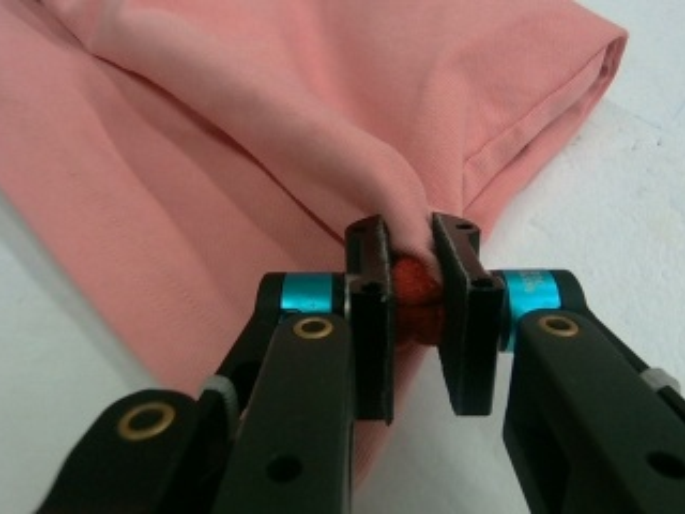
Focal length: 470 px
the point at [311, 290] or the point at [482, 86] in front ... The point at [311, 290]
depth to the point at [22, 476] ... 0.101 m
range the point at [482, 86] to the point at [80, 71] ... 0.137 m
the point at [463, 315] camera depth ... 0.079 m
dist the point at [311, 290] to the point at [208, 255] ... 0.042 m
